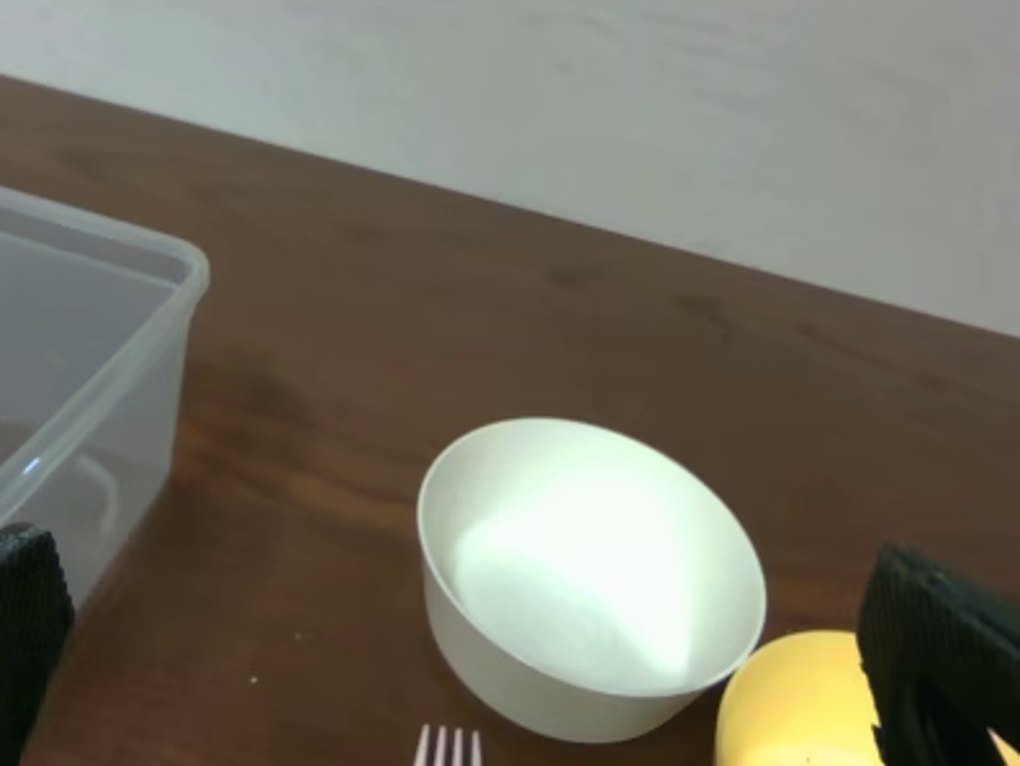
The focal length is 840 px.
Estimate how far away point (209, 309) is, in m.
0.434
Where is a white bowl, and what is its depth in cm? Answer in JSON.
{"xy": [592, 564], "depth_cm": 33.3}
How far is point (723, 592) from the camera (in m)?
0.290
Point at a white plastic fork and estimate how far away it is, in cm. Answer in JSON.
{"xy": [461, 728], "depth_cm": 26.5}
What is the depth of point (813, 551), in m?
0.369
